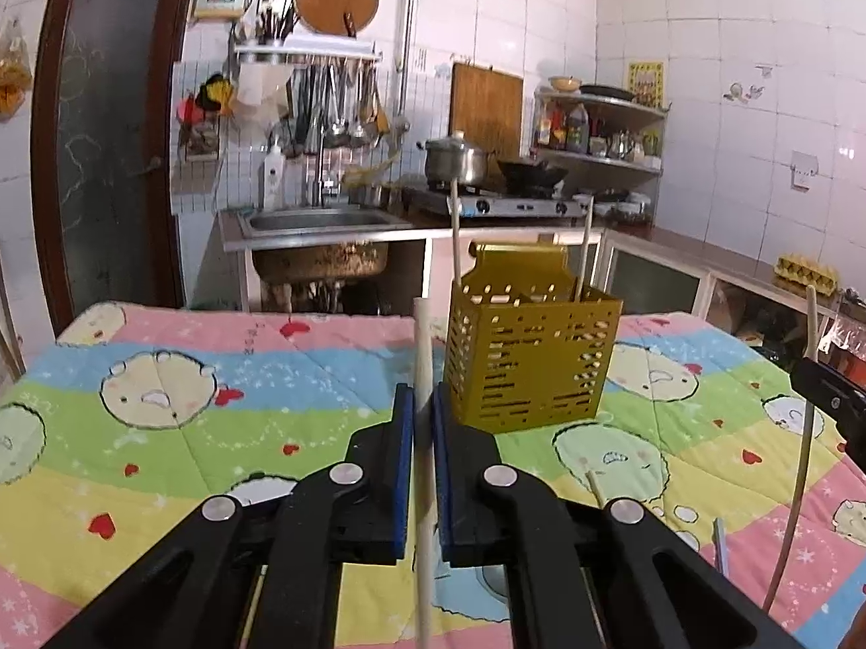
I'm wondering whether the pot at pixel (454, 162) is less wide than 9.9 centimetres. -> no
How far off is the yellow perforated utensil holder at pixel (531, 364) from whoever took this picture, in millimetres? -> 350 millimetres
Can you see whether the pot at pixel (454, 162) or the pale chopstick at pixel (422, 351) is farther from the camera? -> the pot
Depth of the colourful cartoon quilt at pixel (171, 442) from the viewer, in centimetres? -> 29.4 centimetres
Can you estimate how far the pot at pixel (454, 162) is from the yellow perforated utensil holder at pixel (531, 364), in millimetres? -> 1222 millimetres
